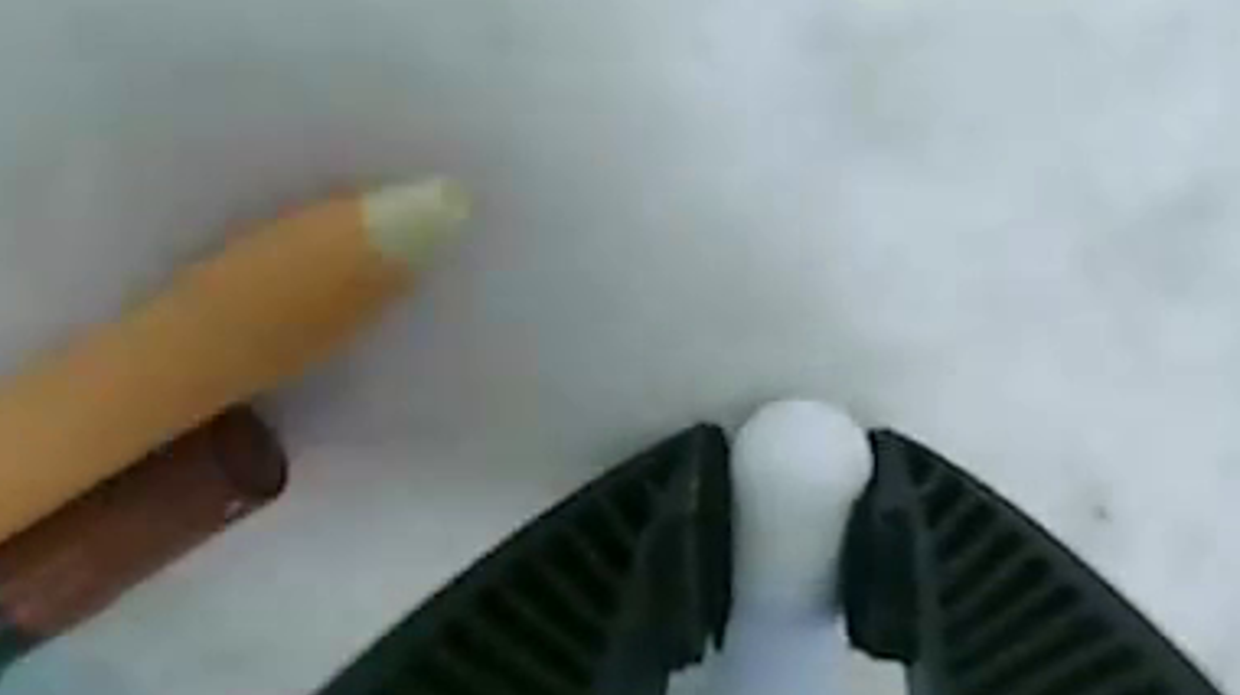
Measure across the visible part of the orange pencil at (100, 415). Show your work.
True size ≈ 1.1 cm
Edge pixels: (62, 351), (129, 463)
Apparent size = √((129 - 62)² + (463 - 351)²) = 131 px
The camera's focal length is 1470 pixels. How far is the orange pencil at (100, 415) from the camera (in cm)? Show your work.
Distance = focal length · true size / apparent size = 1470 · 1.1 / 131 = 12.3 cm
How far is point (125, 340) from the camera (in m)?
0.119
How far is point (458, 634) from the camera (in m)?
0.102
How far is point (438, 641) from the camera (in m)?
0.101
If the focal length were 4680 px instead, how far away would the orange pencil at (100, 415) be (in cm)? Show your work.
Distance = focal length · true size / apparent size = 4680 · 1.1 / 131 = 39.3 cm
